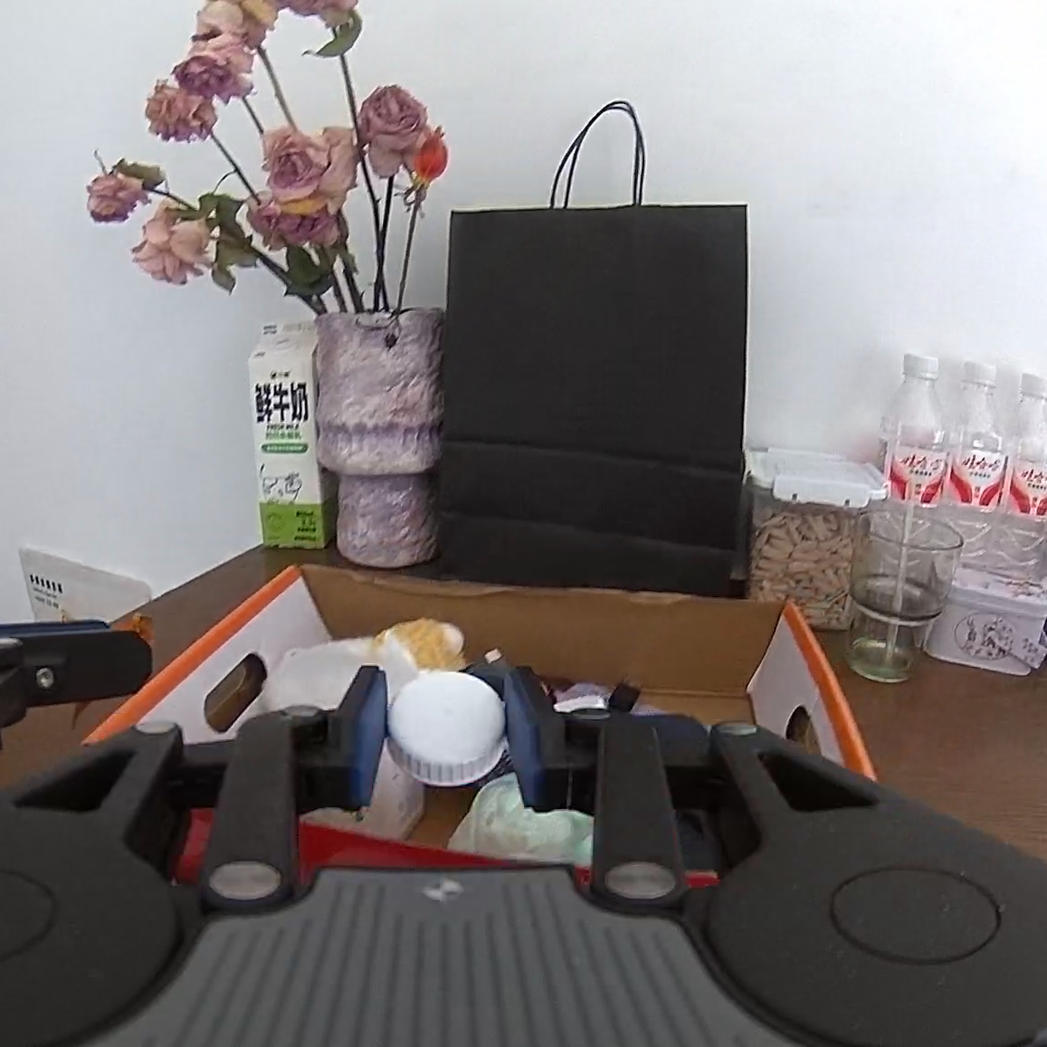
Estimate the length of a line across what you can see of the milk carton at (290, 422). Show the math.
Real span ≈ 23.7 cm
Edge pixels: (281, 324), (302, 547)
Span in the image = √((302 − 281)² + (547 − 324)²) = 224 px
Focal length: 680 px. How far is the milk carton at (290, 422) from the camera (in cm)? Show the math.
Depth = focal length × real span / span in the image = 680 × 23.7 / 224 = 71.9 cm
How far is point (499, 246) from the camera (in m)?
0.52
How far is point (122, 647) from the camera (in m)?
0.17
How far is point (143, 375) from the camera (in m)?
0.88
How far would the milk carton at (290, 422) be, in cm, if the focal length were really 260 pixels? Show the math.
Depth = focal length × real span / span in the image = 260 × 23.7 / 224 = 27.5 cm
